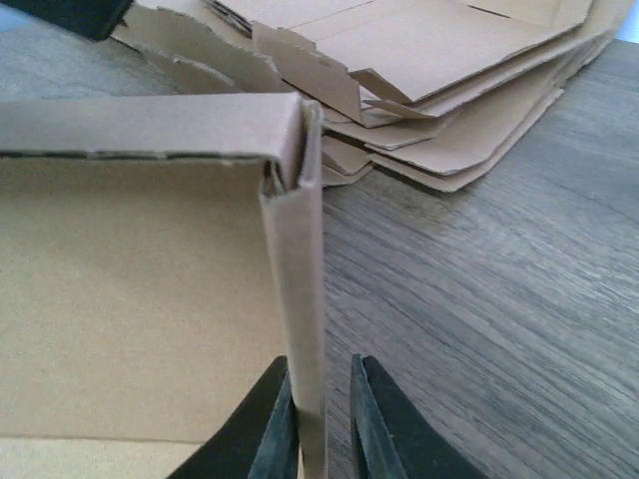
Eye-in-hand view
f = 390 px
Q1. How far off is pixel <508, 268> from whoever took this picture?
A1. 200 mm.

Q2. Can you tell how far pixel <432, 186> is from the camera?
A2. 213 mm.

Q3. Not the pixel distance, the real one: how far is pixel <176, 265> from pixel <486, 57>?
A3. 305 mm.

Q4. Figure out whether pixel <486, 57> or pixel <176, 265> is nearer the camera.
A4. Pixel <176, 265>.

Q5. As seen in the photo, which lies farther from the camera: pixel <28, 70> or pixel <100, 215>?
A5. Pixel <28, 70>.

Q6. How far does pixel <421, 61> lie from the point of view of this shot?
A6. 317 mm.

